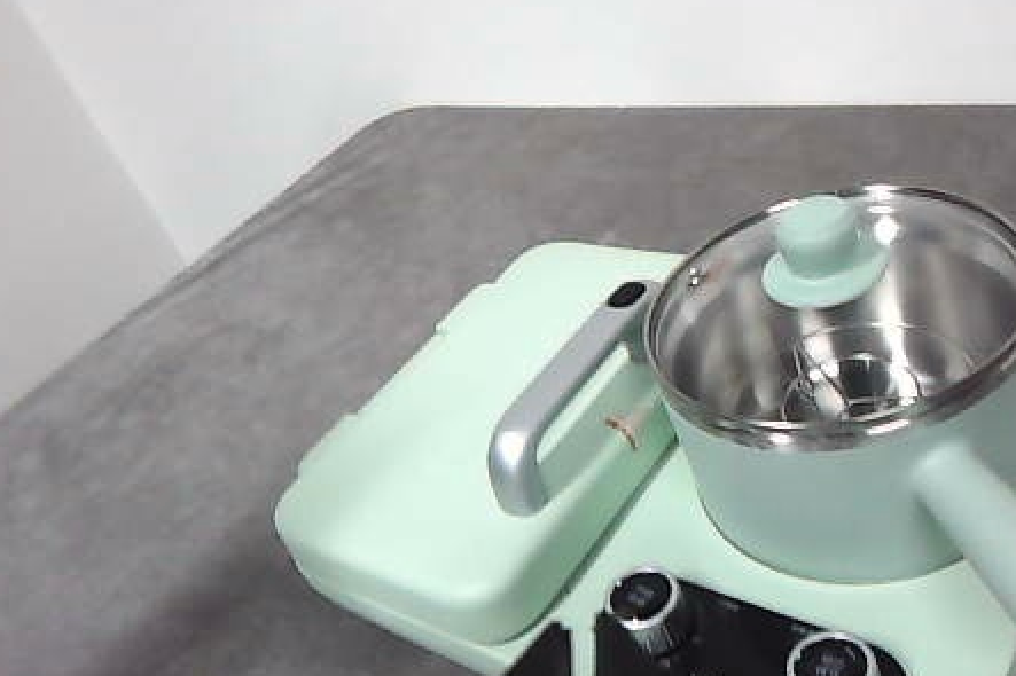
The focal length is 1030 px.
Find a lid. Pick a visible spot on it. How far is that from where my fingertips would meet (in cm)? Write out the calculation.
Where the fingertips would meet: pixel (586, 655), depth ≈ 12.3 cm
Lid: pixel (847, 317), depth ≈ 42.7 cm
Forward = object depth − fingertip depth = 42.7 − 12.3 = 30.4 cm
Right of the fingertips ≈ 11.0 cm
Down from the fingertips ≈ -6.7 cm
Total distance = √(forward² + right² + down²) = √(30.4² + 11.0² + (-6.7)²) = 33.0 cm
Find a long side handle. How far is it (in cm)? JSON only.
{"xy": [517, 480], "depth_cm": 45.7}
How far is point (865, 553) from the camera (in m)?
0.410
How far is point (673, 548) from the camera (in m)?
0.469
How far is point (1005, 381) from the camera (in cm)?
37.6
